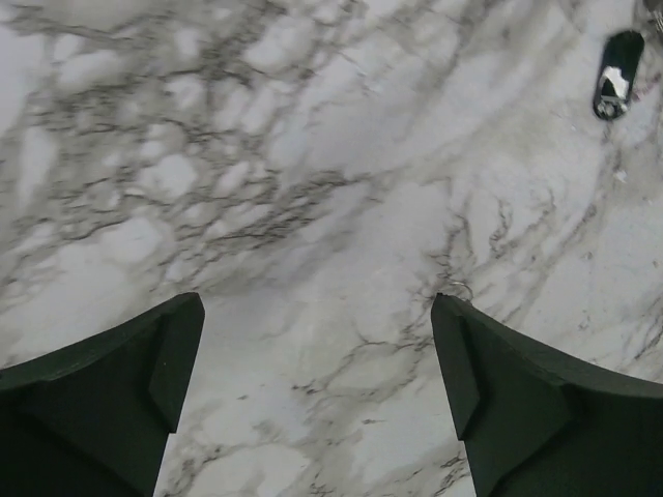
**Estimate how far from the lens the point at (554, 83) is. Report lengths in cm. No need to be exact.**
I'd say 23 cm.

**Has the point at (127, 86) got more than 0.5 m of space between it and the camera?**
no

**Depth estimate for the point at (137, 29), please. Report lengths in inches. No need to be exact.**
The camera is 8 in from the point at (137, 29).

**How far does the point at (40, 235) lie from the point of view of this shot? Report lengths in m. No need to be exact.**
Roughly 0.22 m.

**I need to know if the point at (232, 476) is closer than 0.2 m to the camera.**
no

